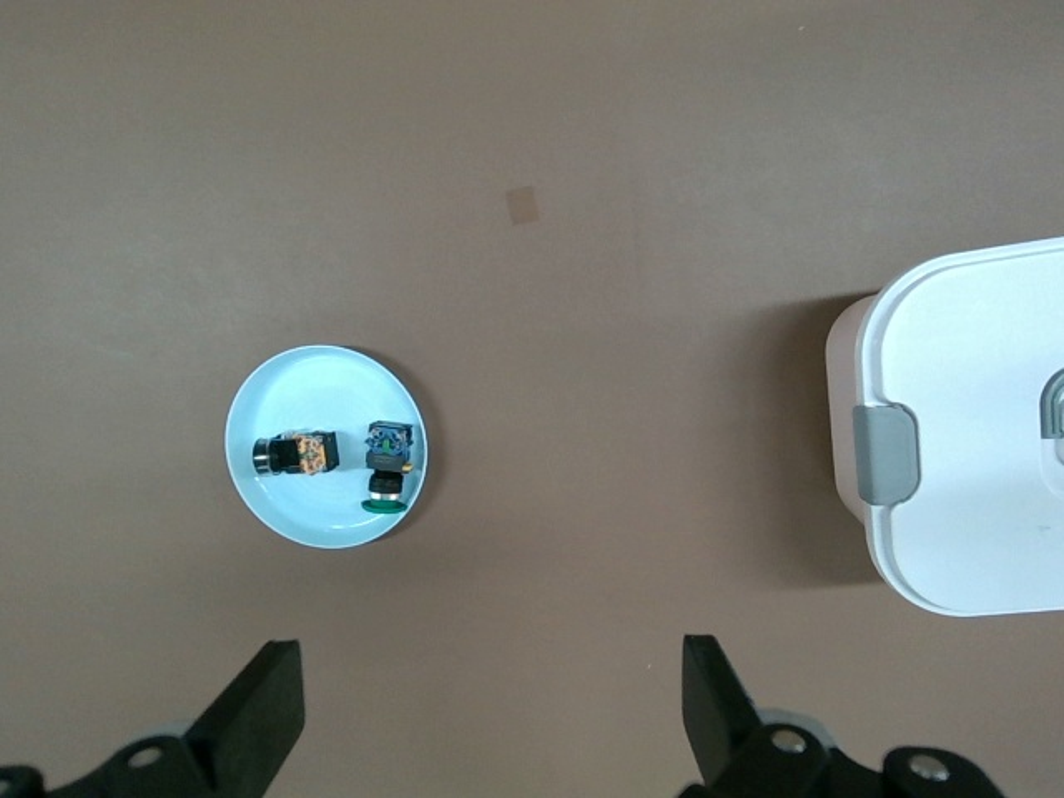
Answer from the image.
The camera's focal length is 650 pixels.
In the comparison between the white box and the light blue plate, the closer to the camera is the white box.
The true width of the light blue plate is 18.6 centimetres.
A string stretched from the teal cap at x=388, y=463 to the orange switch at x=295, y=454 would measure 8.4 centimetres.
